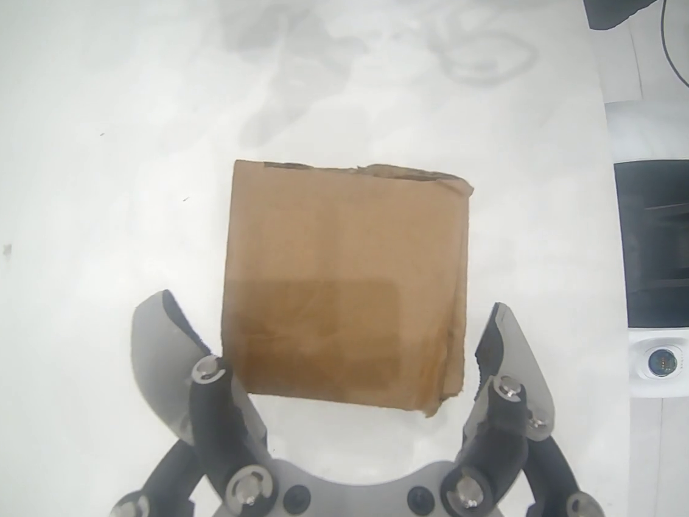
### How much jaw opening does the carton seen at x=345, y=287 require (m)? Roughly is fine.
0.08 m.

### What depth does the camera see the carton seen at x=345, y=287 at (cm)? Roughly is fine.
10 cm.

